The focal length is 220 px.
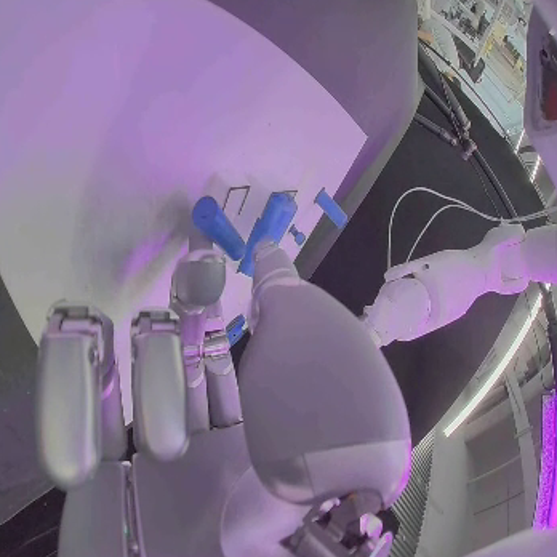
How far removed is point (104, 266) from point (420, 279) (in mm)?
442

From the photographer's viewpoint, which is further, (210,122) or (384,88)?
(384,88)

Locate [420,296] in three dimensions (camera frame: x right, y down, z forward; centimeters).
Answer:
(25.1, 2.2, 34.4)

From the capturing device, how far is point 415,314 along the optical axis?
34.7cm

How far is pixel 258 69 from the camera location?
9.2 centimetres

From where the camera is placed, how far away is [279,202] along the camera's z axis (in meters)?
0.15

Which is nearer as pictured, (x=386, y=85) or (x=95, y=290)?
(x=95, y=290)

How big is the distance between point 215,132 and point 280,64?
0.163 ft

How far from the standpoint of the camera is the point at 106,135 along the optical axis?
0.06 meters

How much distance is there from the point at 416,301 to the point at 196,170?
0.38 m

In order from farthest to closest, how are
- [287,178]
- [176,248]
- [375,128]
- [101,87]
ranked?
1. [375,128]
2. [287,178]
3. [176,248]
4. [101,87]

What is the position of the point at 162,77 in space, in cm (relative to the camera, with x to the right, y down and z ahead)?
(-4.0, -6.1, 6.0)

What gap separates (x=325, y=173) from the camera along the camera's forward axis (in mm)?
252

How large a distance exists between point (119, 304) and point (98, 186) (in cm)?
7.1

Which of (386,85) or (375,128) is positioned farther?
(375,128)

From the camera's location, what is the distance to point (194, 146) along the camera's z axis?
9.3 centimetres

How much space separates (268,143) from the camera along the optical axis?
0.446ft

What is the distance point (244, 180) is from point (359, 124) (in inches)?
7.67

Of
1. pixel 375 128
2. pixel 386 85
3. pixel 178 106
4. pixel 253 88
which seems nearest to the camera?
pixel 178 106

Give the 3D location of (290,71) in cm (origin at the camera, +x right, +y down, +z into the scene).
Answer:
(1.1, -9.9, 10.9)

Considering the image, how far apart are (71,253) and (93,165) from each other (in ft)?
0.11

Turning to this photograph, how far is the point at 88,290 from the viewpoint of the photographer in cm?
8.5

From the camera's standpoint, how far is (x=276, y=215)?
15.0cm
